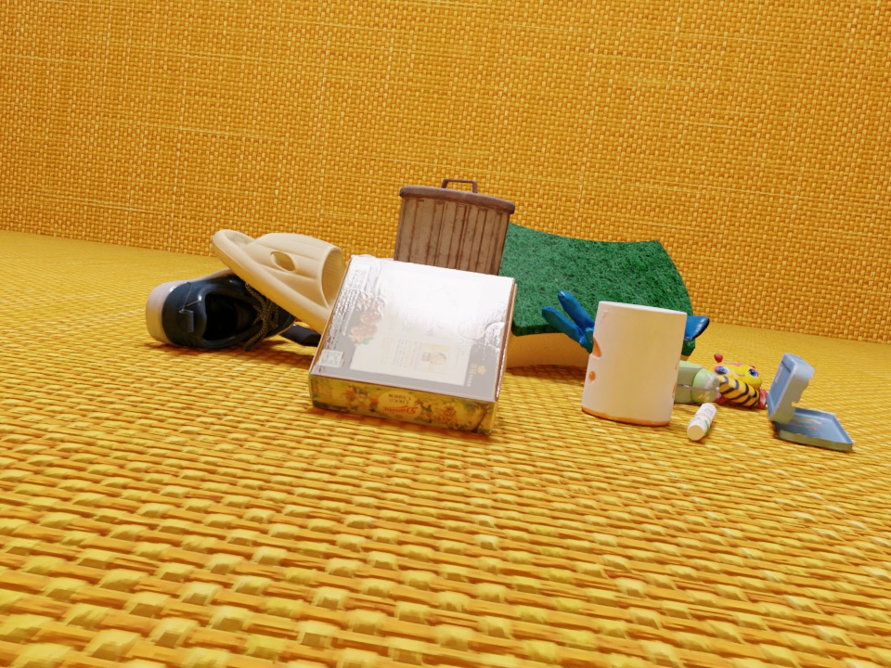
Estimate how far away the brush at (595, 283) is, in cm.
108.6
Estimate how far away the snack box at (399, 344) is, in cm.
69.4
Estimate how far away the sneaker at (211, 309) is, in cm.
94.1
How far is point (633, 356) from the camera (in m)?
0.763
